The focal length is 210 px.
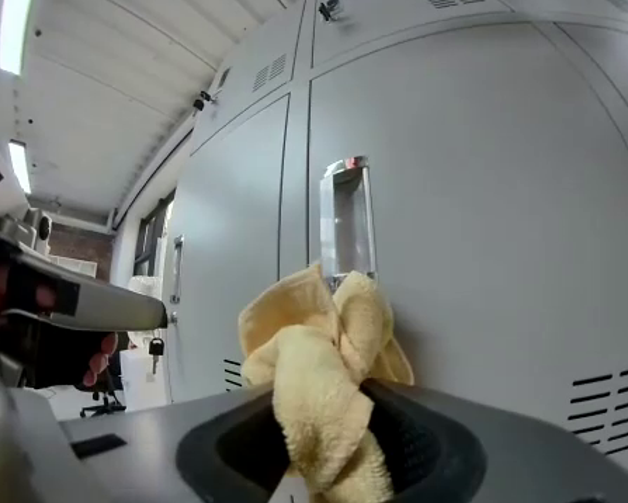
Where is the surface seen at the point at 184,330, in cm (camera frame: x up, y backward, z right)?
(-10.7, -26.4, -18.3)

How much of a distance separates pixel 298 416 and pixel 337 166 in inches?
6.78

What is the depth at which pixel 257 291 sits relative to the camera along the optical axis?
0.19 meters

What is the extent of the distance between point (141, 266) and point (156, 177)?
144.6 centimetres

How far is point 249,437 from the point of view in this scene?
6.2 cm

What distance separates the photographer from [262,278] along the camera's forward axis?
193 millimetres

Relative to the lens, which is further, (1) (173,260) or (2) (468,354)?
(1) (173,260)

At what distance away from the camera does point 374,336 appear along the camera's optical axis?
10.1 centimetres

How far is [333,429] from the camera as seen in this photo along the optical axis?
66 millimetres

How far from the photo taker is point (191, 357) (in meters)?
0.24

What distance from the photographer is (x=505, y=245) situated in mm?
93

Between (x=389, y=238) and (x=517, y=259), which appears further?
(x=389, y=238)

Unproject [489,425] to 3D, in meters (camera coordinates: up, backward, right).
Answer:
(-0.053, -0.040, 0.053)

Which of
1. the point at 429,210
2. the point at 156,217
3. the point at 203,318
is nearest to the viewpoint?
the point at 429,210

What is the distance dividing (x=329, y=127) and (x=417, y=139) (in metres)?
0.09

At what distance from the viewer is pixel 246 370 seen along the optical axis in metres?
0.12

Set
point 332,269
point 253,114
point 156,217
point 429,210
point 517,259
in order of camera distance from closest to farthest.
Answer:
point 517,259 → point 429,210 → point 332,269 → point 253,114 → point 156,217

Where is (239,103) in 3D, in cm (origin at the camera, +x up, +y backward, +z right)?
(25.2, -32.0, -12.9)

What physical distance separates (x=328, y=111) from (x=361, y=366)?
222mm

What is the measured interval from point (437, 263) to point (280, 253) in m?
0.13

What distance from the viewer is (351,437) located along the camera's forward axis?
64mm

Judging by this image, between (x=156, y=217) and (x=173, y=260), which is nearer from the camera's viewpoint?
(x=173, y=260)
